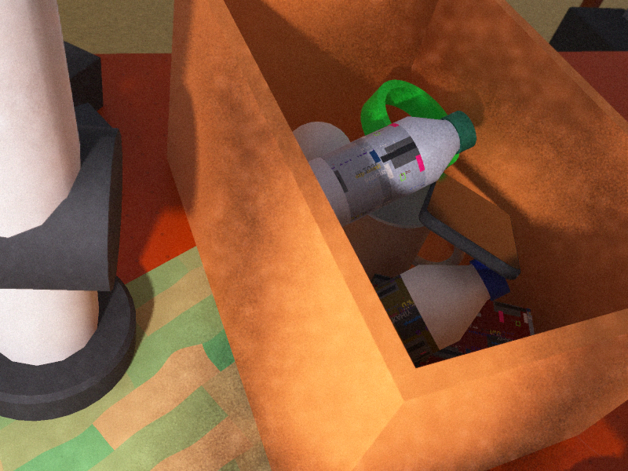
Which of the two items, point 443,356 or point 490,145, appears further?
point 490,145

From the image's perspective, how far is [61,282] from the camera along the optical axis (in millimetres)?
322

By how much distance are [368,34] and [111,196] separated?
1.127ft

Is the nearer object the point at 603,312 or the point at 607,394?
the point at 607,394

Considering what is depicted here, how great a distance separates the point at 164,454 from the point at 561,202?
0.352 m

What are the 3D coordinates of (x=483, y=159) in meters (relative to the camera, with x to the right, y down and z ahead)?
(0.154, -0.069, 0.540)

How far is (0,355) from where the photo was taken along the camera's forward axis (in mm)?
400

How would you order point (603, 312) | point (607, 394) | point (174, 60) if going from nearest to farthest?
point (607, 394) < point (603, 312) < point (174, 60)

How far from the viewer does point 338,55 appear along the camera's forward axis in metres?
0.571

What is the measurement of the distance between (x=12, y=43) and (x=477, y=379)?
0.219 meters

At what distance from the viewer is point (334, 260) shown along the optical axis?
276 millimetres

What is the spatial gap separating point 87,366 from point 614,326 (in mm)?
328

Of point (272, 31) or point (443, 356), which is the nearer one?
point (443, 356)

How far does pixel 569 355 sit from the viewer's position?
0.915 feet

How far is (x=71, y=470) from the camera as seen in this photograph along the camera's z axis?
396 mm

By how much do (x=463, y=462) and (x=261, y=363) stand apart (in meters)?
0.150

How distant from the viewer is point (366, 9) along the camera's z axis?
542mm

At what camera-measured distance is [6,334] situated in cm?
37.3

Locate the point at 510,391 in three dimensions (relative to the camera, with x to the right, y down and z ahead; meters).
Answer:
(0.096, 0.076, 0.290)

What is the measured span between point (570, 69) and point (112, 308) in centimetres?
38.7

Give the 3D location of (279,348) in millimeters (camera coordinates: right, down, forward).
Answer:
(-22, 70, 369)

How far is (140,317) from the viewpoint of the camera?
0.481m

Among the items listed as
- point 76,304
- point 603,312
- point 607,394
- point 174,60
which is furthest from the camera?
point 174,60
